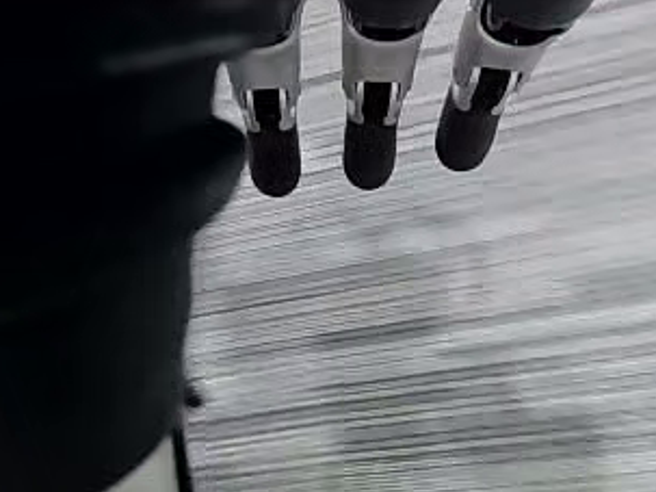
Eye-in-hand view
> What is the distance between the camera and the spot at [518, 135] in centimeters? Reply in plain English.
The camera is 55.2 cm from the spot at [518, 135].
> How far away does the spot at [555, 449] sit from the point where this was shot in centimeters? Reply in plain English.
Depth: 50.6 cm.
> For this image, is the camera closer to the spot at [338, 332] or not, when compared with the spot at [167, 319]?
no
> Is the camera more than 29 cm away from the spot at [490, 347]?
yes
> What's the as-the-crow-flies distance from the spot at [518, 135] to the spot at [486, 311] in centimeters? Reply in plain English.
roughly 15.2 cm
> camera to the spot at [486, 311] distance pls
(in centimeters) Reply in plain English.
The spot at [486, 311] sits about 53.6 cm away.
